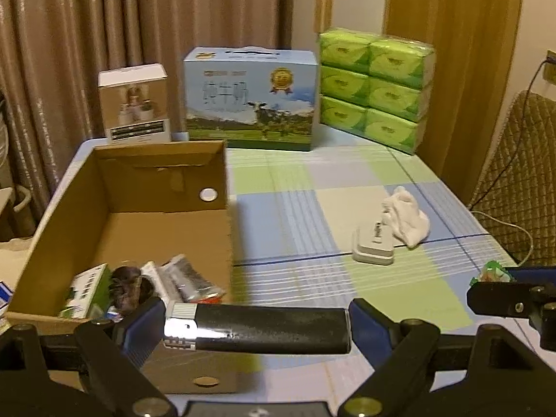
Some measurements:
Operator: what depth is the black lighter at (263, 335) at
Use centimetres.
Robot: 14.2 cm.
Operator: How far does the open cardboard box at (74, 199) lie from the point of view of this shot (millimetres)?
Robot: 447 mm.
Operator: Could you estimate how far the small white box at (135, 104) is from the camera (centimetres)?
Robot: 65.5 cm.
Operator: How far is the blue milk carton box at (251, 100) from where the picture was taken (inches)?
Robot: 28.7 in.
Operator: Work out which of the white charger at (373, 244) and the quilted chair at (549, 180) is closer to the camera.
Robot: The white charger.
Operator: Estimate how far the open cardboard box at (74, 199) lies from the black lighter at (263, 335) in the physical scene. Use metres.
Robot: 0.402 m.
